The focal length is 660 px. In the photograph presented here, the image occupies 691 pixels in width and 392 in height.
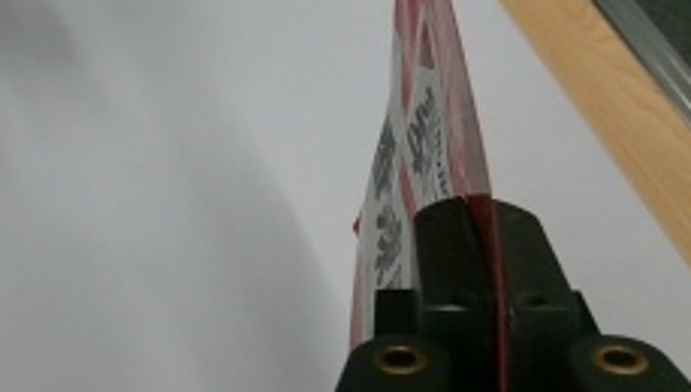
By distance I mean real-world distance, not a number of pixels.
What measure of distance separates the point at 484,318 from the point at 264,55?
0.388 meters

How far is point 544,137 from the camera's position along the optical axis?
42.8cm

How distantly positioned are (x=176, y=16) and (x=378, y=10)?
13.7 cm

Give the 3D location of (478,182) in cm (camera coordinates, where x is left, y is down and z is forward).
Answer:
(-1.9, -0.2, 9.2)

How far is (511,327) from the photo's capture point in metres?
0.076

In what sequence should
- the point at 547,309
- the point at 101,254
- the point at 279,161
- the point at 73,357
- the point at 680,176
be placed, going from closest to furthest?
the point at 547,309 → the point at 73,357 → the point at 101,254 → the point at 279,161 → the point at 680,176

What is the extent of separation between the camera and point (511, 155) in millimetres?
420

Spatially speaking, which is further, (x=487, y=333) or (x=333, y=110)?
(x=333, y=110)

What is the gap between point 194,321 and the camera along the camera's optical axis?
0.362 m

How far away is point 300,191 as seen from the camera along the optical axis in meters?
0.401

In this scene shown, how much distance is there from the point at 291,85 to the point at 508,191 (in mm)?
156

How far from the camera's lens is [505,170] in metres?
0.415

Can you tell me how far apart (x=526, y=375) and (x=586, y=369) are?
0.011 meters

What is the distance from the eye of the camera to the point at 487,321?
7.8 centimetres

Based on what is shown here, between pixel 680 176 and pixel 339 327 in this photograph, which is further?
pixel 680 176

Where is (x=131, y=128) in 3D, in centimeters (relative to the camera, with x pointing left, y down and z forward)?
(12.8, -4.1, 41.3)

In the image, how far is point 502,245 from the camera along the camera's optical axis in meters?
0.092

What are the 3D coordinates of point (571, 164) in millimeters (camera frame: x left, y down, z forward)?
(-149, -21, 420)

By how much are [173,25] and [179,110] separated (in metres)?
0.067

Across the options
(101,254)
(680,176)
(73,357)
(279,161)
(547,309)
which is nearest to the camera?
(547,309)

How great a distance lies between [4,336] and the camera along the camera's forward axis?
35.4cm

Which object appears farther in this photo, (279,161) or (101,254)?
(279,161)

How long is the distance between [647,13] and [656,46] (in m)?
0.088
